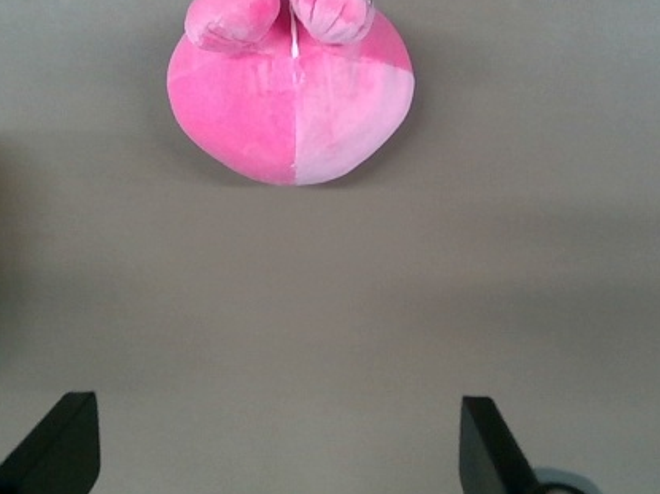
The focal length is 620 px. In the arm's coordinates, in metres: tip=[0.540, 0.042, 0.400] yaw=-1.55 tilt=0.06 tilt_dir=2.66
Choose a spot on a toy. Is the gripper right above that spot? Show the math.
Toy: at (293, 97)
Spot straight below the gripper: (323, 179)
Offset right in the picture ≈ -0.015 m
Offset up in the picture ≈ 0.077 m
Picture right, in the arm's axes = (cos(yaw), sin(yaw)) = (cos(-1.55), sin(-1.55)) = (0.021, -1.000)
Picture up, in the arm's axes = (-sin(yaw), cos(yaw)) = (1.000, 0.021)
Move = offset right × picture right + offset up × picture up = -0.015 × (0.021, -1.000) + 0.077 × (1.000, 0.021) = (0.077, 0.017) m
New position = tip + move = (0.540, 0.042) + (0.077, 0.017) = (0.617, 0.059) m
Length of the move = √(0.077² + 0.017²) = 0.079 m
Lined up (within 0.02 m)? 0.079 ≥ 0.02, so no
